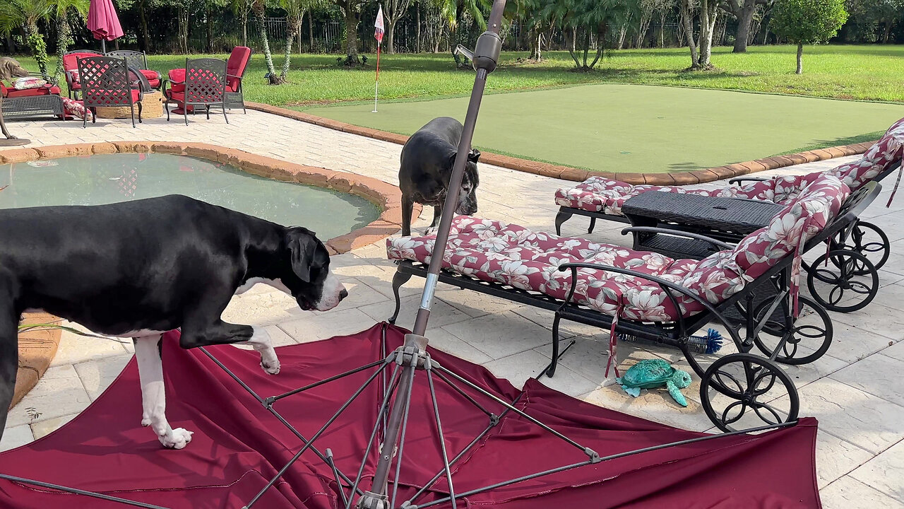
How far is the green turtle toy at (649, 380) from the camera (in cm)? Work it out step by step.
Endpoints: (625, 373), (689, 386)
Actual size ≈ 34.7 cm
Size in pixels = √((689 − 625)² + (386 − 373)²) = 65 px
Focal length ≈ 710 px
Depth = focal length × actual size / size in pixels = 710 × 34.7 / 65 = 379.0 cm
